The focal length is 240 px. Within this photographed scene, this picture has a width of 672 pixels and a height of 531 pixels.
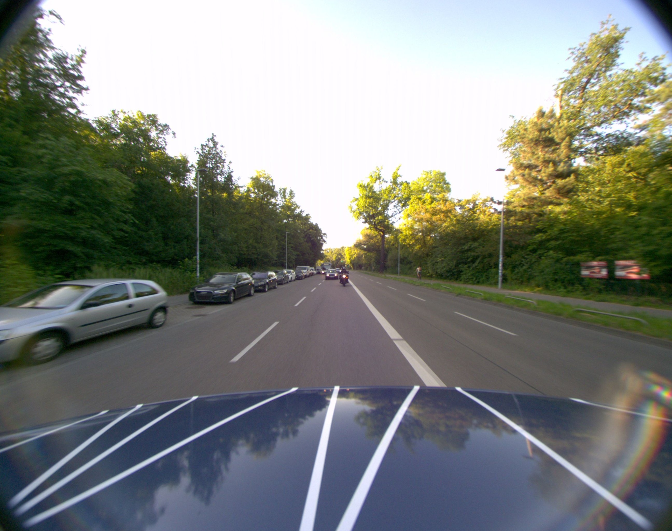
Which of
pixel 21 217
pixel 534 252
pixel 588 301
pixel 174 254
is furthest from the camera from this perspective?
pixel 534 252

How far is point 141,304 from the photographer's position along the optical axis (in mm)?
6267

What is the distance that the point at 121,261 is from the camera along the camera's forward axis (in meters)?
12.2

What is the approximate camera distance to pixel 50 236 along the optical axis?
30.6 feet

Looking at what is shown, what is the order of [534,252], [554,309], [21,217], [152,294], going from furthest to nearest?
[534,252] > [21,217] > [554,309] > [152,294]

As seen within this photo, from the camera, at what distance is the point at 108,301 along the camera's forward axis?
6.57m

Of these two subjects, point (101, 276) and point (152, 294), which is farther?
point (101, 276)

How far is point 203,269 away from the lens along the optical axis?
17731 mm

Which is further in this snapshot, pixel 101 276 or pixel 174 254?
pixel 174 254

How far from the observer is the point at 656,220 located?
30.7 ft

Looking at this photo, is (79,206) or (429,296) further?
(429,296)

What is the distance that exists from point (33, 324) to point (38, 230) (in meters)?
7.93

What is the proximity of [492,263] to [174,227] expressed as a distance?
23495mm

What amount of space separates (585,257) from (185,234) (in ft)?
79.5

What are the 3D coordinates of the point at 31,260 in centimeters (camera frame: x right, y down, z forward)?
(-1252, -32, 965)

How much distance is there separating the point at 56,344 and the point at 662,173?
21.5 m

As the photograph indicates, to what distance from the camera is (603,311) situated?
30.0 feet

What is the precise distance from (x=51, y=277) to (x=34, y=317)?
23.1 feet

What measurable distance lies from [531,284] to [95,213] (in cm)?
2568

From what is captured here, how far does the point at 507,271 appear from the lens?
17960 mm

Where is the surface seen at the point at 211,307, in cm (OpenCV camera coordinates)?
(-594, 184, 1115)

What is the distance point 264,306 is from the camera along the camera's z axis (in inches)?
433

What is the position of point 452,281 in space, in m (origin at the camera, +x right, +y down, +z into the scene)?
(12.12, 1.36, 24.74)
